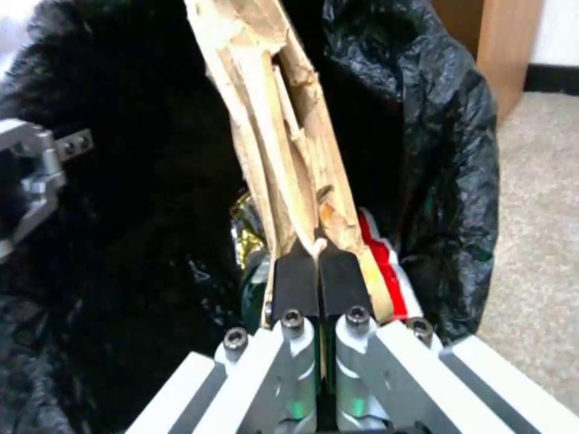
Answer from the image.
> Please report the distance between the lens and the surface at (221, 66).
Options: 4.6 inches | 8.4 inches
4.6 inches
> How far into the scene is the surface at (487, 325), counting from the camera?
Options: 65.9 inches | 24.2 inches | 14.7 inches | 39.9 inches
14.7 inches
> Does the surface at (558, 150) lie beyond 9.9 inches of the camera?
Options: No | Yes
Yes
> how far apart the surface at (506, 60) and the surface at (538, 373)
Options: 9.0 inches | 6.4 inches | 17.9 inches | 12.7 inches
17.9 inches
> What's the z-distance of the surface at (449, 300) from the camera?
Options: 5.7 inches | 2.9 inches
5.7 inches
